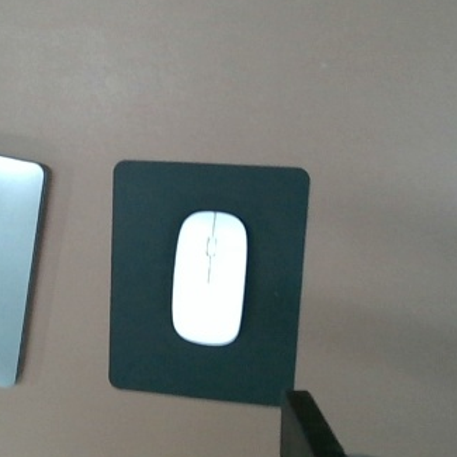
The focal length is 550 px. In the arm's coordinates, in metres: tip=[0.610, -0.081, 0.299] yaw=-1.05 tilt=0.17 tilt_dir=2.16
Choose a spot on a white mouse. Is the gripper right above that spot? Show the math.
White mouse: pixel (211, 249)
Going straight down, the gripper lands at: (200, 254)
Offset right in the image ≈ 0.010 m
Offset up in the image ≈ 0.005 m
Image right, in the arm's axes = (cos(yaw), sin(yaw)) = (cos(-1.05), sin(-1.05)) = (0.498, -0.867)
Image up, in the arm's axes = (-sin(yaw), cos(yaw)) = (0.867, 0.498)
Move = offset right × image right + offset up × image up = 0.010 × (0.498, -0.867) + 0.005 × (0.867, 0.498) = (0.009, -0.006) m
New position = tip + move = (0.610, -0.081) + (0.009, -0.006) = (0.619, -0.087) m
Distance to move = √(0.009² + (-0.006)²) = 0.011 m
Lined up (within 0.02 m)? 0.011 < 0.02, so yes
